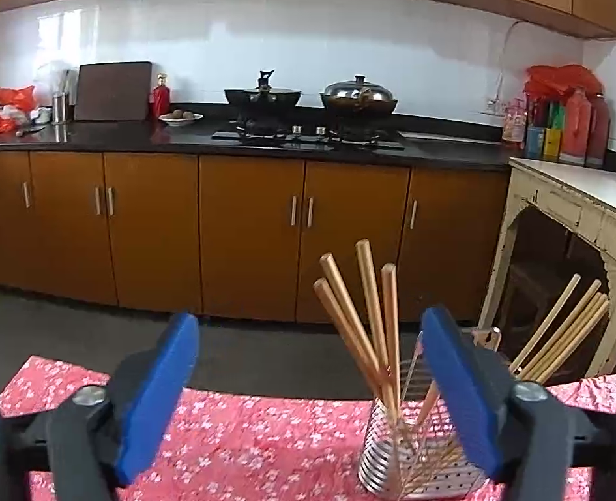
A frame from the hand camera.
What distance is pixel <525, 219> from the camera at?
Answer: About 141 cm.
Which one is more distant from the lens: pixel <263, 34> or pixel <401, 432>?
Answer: Pixel <263, 34> is further away.
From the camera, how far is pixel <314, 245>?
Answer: Somewhere near 150 cm.
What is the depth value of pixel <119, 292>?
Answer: It's about 157 cm away.
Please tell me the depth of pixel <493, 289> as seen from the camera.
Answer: About 149 cm from the camera.
